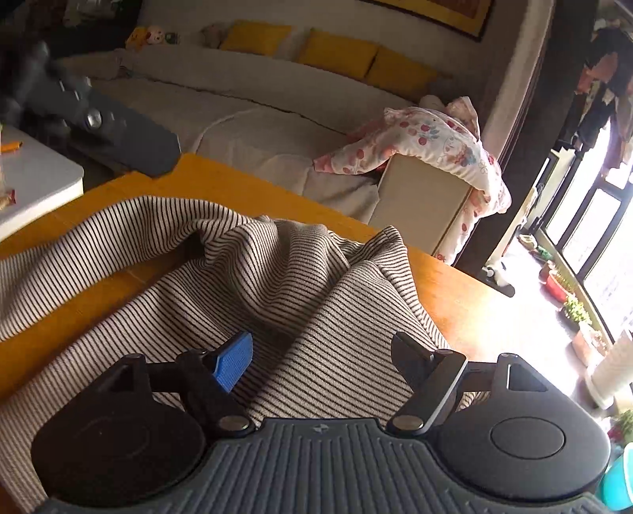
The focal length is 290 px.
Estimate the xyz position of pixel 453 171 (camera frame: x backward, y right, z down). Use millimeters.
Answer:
(-670, 338, -246)

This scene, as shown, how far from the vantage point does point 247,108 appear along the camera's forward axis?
3.662 feet

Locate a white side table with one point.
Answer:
(35,186)

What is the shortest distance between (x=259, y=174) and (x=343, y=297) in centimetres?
78.9

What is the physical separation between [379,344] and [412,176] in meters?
0.660

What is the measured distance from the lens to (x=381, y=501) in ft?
0.115

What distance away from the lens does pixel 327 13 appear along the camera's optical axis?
3.992 ft

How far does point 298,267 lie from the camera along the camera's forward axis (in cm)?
21.6

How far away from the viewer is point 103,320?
0.523ft

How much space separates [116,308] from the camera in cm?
18.3

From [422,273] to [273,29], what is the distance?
175.5 cm

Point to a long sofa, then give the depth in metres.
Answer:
(237, 111), 1.042 metres

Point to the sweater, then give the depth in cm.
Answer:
(276, 277), 21.3 cm

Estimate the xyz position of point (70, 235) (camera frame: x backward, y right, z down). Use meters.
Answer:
(-0.172, -0.198, -0.026)

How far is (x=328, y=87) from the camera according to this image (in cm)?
129.9

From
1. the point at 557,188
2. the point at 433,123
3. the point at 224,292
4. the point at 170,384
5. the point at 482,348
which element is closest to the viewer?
the point at 170,384

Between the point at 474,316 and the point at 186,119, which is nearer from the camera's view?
the point at 474,316

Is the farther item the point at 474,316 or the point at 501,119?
the point at 501,119

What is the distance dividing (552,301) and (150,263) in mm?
2661

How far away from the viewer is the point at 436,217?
78.1 cm
